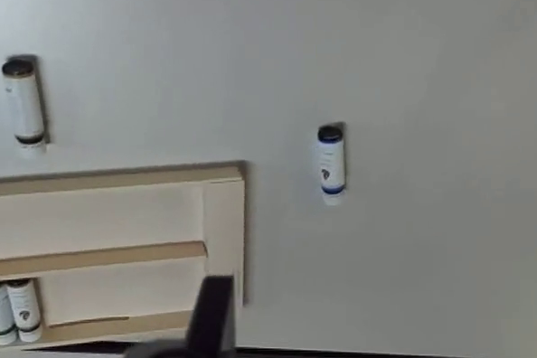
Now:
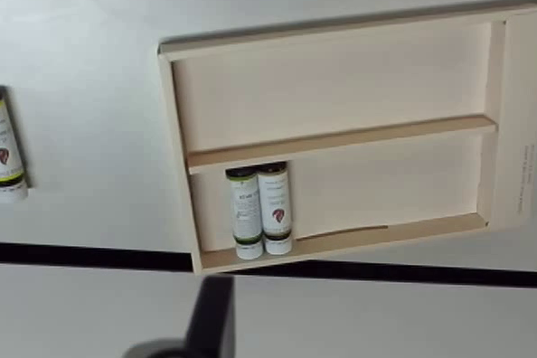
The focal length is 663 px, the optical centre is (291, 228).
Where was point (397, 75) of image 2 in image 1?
[125, 214]
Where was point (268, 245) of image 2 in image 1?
[20, 334]
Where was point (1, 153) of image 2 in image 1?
out of view
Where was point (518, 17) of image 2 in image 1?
[215, 185]
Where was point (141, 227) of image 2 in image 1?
out of view
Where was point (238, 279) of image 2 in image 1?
[0, 354]
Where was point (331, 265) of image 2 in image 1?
[84, 343]
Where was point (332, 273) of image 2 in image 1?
[85, 349]
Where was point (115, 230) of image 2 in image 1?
out of view
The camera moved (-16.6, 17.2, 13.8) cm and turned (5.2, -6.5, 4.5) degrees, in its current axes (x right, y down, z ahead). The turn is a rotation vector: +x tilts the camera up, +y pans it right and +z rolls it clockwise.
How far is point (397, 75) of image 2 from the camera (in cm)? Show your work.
Match in image 1: (125, 214)
Lens distortion: small
With the camera's turn undone = (125, 214) rotated by (-5.2, 6.5, -4.5) degrees = (204, 284)
Parallax in y = 284 − 75 = 209 px
Pixels from centre = 284 − 228 = 56 px
Depth = (focal length × move down − pixels from centre × move ahead) ÷ parallax = (663 × 17.2 − 56 × 13.8) ÷ 209 = (11403.6 − 772.8) ÷ 209 = 10630.8 ÷ 209 = 50.9 cm
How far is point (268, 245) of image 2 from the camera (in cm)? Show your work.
Match in image 1: (20, 334)
Lens distortion: small
With the camera's turn undone = (20, 334) rotated by (-5.2, 6.5, -4.5) degrees = (111, 409)
Parallax in y = 409 − 245 = 164 px
Pixels from centre = 409 − 228 = 181 px
Depth = (focal length × move down − pixels from centre × move ahead) ÷ parallax = (663 × 17.2 − 181 × 13.8) ÷ 164 = (11403.6 − 2497.8) ÷ 164 = 8905.8 ÷ 164 = 54.3 cm
